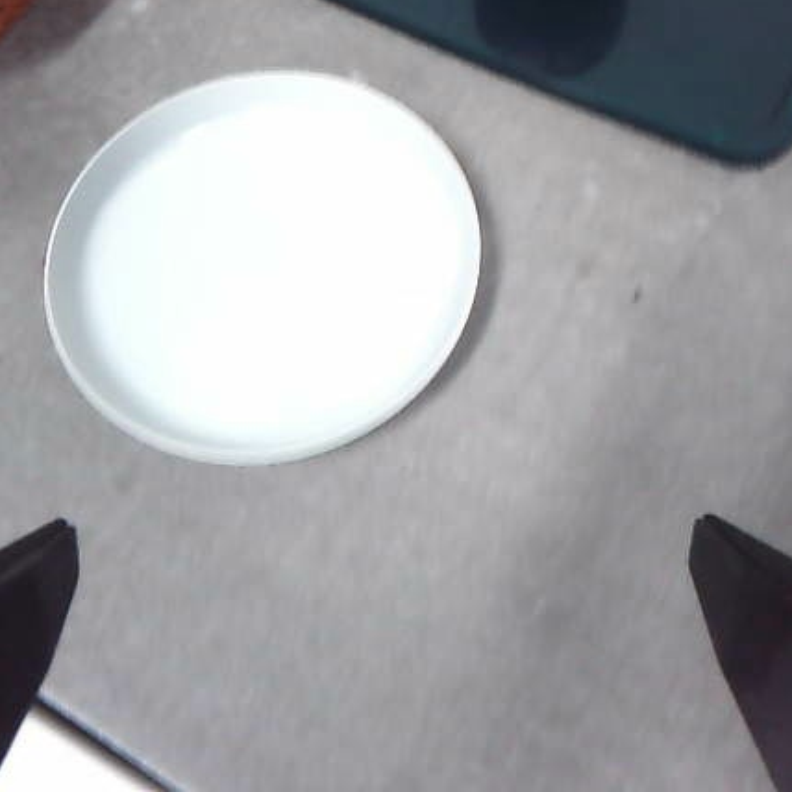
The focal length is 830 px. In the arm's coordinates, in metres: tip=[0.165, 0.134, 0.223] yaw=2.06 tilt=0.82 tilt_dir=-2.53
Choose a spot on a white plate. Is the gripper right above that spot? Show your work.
White plate: pixel (261, 265)
Spot straight below the gripper: (452, 659)
Error right in the image ~ -0.078 m
Error up in the image ~ 0.162 m
Image right, in the arm's axes = (cos(yaw), sin(yaw)) = (cos(2.06), sin(2.06)) = (-0.470, 0.883)
Image up, in the arm's axes = (-sin(yaw), cos(yaw)) = (-0.883, -0.470)
Move = error right * image right + error up * image up = -0.078 * (-0.470, 0.883) + 0.162 * (-0.883, -0.470) = (-0.106, -0.145) m
Goal = tip + move = (0.165, 0.134) + (-0.106, -0.145) = (0.059, -0.011) m
Distance to move = sqrt((-0.106)**2 + (-0.145)**2) = 0.180 m
Lined up (within 0.02 m)? 0.180 >= 0.02, so no
